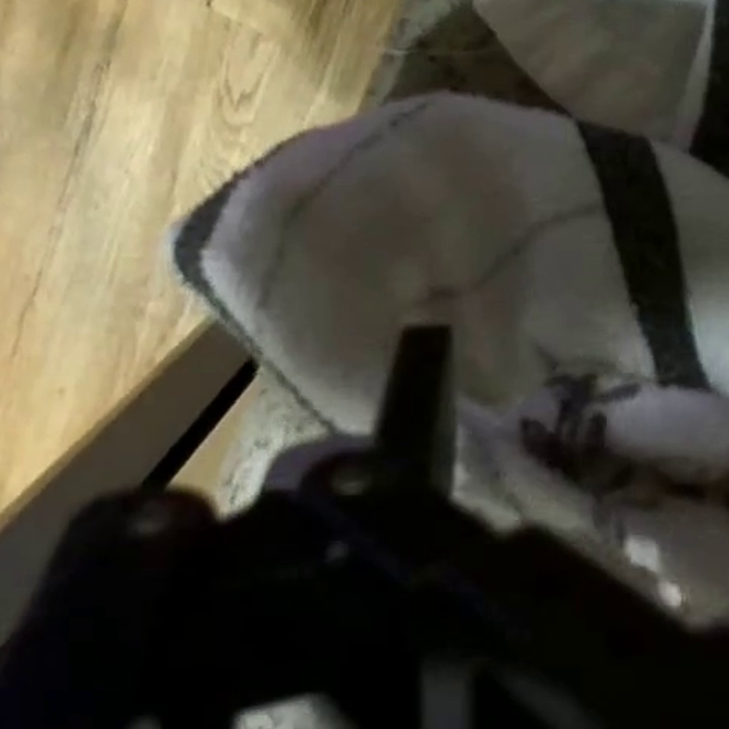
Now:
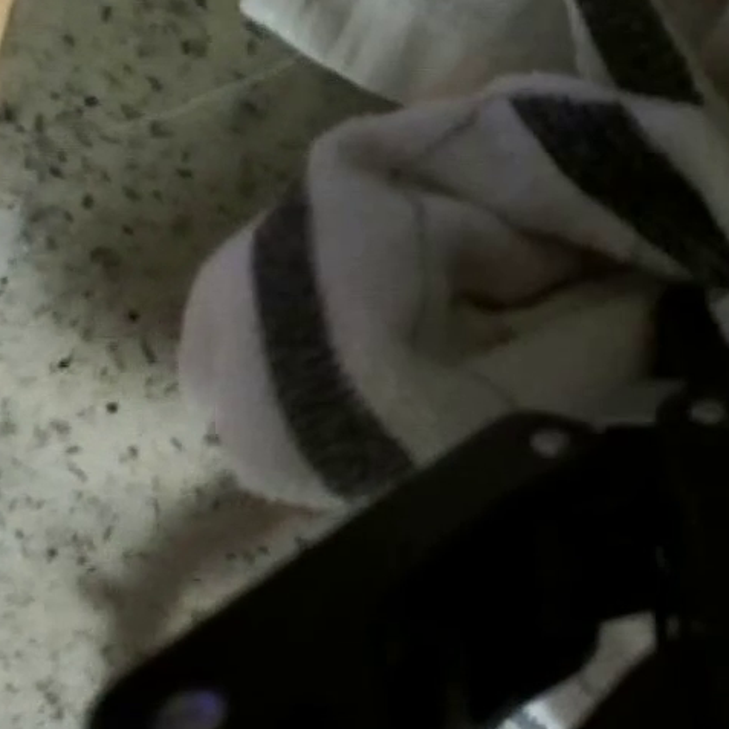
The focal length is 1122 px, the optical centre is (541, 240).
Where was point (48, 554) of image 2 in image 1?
hidden
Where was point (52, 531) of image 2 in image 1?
hidden
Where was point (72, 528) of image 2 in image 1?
hidden
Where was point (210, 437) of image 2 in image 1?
hidden
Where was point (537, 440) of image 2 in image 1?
on the gripper
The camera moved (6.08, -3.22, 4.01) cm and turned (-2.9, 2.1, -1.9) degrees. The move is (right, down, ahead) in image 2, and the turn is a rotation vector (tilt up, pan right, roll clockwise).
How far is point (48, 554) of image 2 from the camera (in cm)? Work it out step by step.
In image 1: hidden, so can't triangulate
Estimated depth ≈ 23.3 cm
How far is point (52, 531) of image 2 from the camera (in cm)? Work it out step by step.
In image 1: hidden, so can't triangulate
Estimated depth ≈ 23.0 cm
